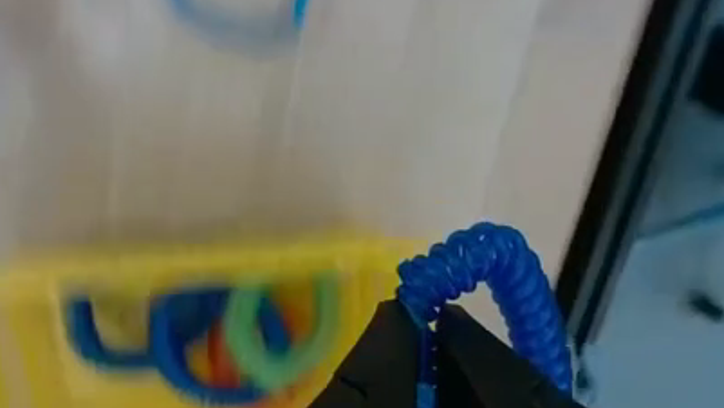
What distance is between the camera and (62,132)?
195 millimetres

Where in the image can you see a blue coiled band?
(493, 284)

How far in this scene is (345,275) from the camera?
20.9 centimetres

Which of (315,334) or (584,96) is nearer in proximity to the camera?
(315,334)

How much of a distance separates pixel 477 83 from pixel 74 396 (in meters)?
0.194

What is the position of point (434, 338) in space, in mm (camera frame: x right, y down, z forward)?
(11, 21, 90)

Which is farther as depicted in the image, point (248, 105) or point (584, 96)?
point (584, 96)

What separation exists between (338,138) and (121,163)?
0.077 meters

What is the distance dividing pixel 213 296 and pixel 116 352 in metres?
0.045

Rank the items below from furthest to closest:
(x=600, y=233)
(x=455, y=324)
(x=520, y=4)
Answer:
(x=600, y=233) → (x=520, y=4) → (x=455, y=324)

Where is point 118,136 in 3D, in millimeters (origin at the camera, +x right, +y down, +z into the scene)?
(-83, -23, 200)

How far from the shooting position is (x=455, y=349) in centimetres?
8.4

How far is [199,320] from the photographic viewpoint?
20.1 centimetres

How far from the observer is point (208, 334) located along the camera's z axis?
0.668 feet

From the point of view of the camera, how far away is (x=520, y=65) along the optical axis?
0.227 metres

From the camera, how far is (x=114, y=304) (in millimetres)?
208

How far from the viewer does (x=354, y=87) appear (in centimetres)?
21.4

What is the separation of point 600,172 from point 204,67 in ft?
0.545
